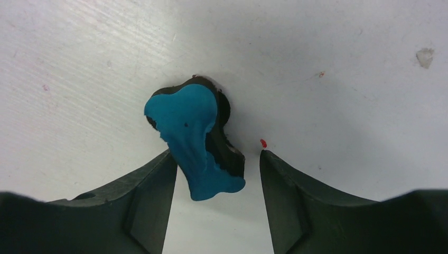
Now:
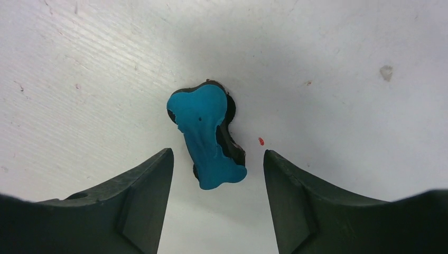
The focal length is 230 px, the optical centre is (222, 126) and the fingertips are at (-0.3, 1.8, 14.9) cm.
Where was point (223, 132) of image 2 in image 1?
[215, 138]
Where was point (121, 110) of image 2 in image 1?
[99, 112]
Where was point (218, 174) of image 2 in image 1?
[213, 184]
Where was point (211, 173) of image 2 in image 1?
[204, 183]
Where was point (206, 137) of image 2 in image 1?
[194, 146]
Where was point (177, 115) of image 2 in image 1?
[158, 121]
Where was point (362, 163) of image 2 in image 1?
[385, 164]
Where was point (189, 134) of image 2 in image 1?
[174, 143]
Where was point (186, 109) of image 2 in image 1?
[168, 114]
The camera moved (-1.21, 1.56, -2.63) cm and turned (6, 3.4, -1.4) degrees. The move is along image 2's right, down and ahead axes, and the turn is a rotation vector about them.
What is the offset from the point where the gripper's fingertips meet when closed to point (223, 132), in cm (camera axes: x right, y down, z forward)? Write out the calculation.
Same point in image 1: (215, 138)
Lens distortion: small
Corrected for the turn = (215, 138) rotated by (-6, -3.4, 1.4) degrees = (201, 162)
Parallax in y = 162 - 132 = 30 px
Pixels from centre = 162 - 126 = 36 px
Depth = (focal length · move down - pixels from centre · move ahead) / parallax = (230 · 1.56 - 36 · (-2.63)) / 30 = (358.8 - (-94.68)) / 30 = 453.48 / 30 = 15.1 cm
Right of the camera = (x - centre x) · depth / focal length = (223 - 222) · 15.1 / 230 = 0.1 cm
Down from the camera = (y - centre y) · depth / focal length = (132 - 126) · 15.1 / 230 = 0.4 cm
From the fingertips = (right, down, depth) - fingertips = (0.1, 0.4, 15.1) - (-0.3, 1.8, 14.9) = (0.4, -1.4, 0.2) cm
Between the fingers? maybe
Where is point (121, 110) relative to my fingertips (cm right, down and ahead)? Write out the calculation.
Same point in image 1: (99, 112)
Lens distortion: small
Corrected for the turn = (99, 112) rotated by (-6, -3.4, 1.4) degrees = (81, 133)
Parallax in x = 81 - 121 = -40 px
Pixels from centre = 81 - 222 = -141 px
Depth = (focal length · move right - pixels from centre · move ahead) / parallax = (230 · (-1.21) - (-141) · (-2.63)) / (-40) = (-278.3 - 370.83) / (-40) = -649.13 / (-40) = 16.2 cm
Right of the camera = (x - centre x) · depth / focal length = (121 - 222) · 16.2 / 230 = -7.1 cm
Down from the camera = (y - centre y) · depth / focal length = (110 - 126) · 16.2 / 230 = -1.1 cm
From the fingertips = (right, down, depth) - fingertips = (-7.1, -1.1, 16.2) - (-0.3, 1.8, 14.9) = (-6.8, -2.9, 1.3) cm
Between the fingers? no
